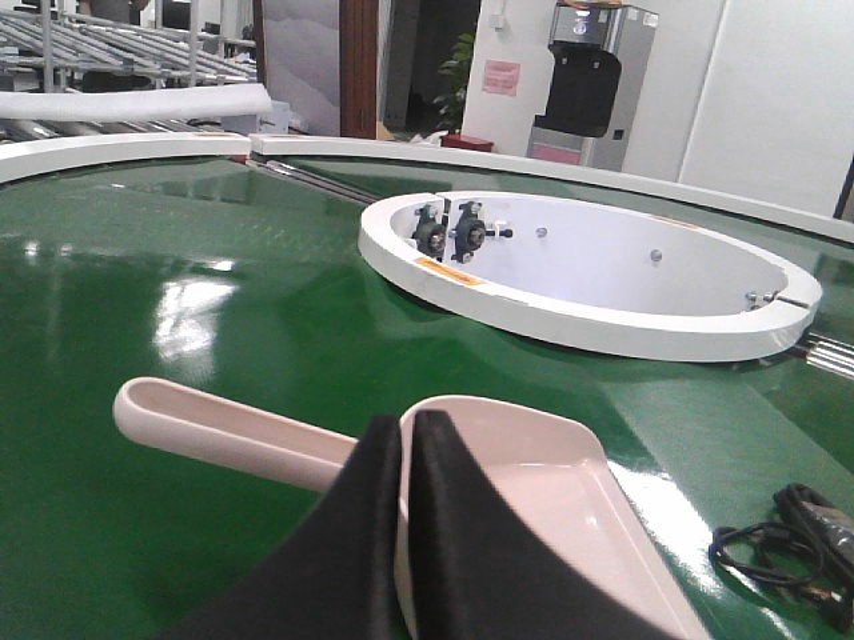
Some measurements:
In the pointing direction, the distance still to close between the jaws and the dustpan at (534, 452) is 25.6cm.
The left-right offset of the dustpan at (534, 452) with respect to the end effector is 8.7cm right.
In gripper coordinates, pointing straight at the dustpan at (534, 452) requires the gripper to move down.
